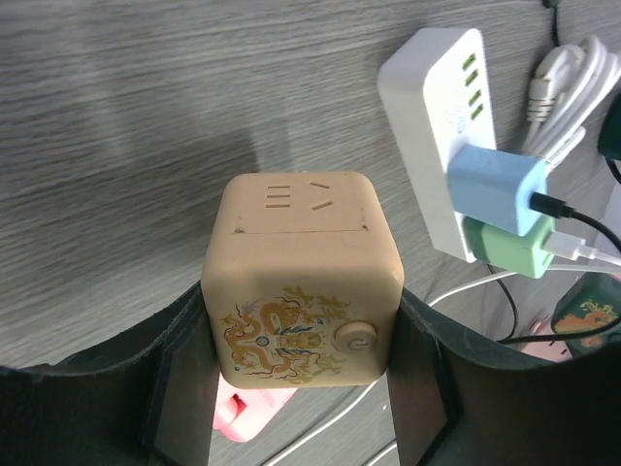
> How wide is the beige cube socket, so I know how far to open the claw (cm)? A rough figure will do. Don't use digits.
five centimetres
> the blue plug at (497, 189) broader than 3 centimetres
yes
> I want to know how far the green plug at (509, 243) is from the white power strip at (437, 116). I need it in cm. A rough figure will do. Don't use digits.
nine centimetres
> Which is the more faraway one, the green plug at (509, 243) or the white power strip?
the green plug
